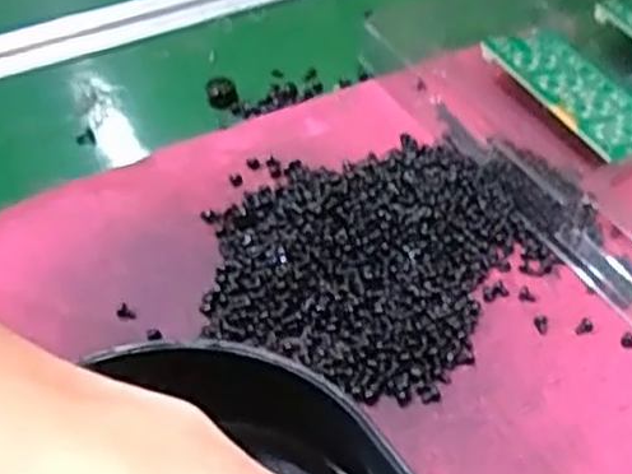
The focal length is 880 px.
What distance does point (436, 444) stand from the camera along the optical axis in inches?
11.09

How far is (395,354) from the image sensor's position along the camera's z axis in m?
0.30

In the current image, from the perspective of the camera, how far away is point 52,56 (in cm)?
48.2

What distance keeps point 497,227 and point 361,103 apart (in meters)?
0.10

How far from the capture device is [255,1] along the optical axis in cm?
50.0

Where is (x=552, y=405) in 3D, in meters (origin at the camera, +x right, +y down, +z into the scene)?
(0.078, 0.056, 0.286)

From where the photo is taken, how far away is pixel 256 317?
1.040 feet

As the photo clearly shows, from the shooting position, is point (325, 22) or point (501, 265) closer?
point (501, 265)

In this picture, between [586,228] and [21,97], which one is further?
[21,97]

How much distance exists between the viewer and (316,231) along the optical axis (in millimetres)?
337

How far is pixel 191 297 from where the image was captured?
32.9 centimetres

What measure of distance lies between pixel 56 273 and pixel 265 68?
15.1 cm

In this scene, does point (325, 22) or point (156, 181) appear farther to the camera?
point (325, 22)

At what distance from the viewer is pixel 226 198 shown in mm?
368

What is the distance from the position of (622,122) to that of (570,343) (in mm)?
116

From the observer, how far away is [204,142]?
1.287 ft

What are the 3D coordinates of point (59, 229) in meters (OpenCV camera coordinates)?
(-0.103, -0.003, 0.370)

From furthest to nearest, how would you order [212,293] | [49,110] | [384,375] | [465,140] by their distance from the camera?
[49,110] → [465,140] → [212,293] → [384,375]

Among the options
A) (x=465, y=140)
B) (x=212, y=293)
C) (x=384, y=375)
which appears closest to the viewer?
(x=384, y=375)

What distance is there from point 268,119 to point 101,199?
0.269 ft

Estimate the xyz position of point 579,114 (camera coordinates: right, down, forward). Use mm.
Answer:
(111, -52, 367)

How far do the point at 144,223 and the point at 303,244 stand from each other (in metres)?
0.07

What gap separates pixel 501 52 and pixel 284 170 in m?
0.11
